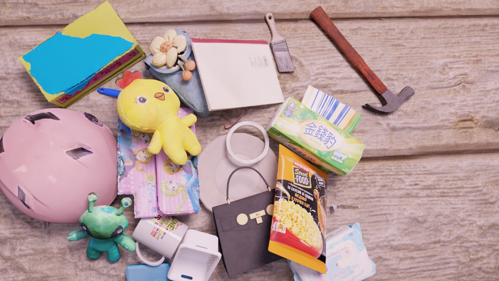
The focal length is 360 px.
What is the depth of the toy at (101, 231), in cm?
69.7
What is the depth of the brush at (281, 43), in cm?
83.1
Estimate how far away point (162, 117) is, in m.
0.65
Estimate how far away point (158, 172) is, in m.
0.71
